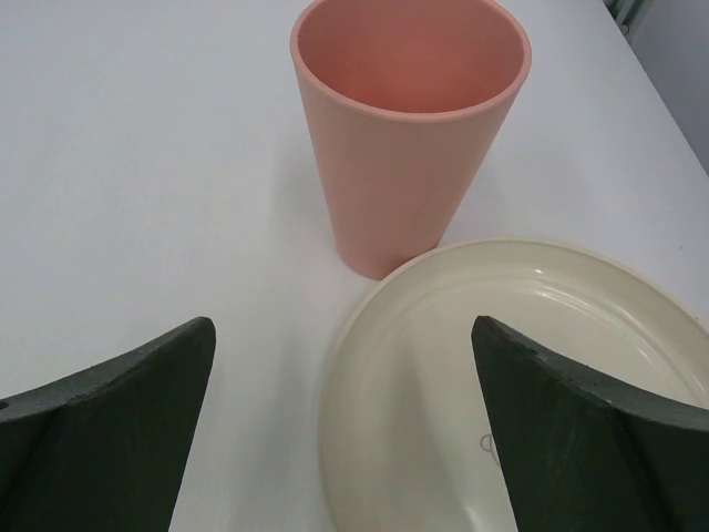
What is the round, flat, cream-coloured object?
It is a plate.

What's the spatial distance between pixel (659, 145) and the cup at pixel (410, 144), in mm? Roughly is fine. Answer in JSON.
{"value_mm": 267}

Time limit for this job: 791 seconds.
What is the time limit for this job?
791 seconds

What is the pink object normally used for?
It is normally used for holding drinks.

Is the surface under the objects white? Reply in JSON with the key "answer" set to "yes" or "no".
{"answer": "yes"}

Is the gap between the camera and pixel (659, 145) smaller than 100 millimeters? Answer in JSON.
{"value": false}

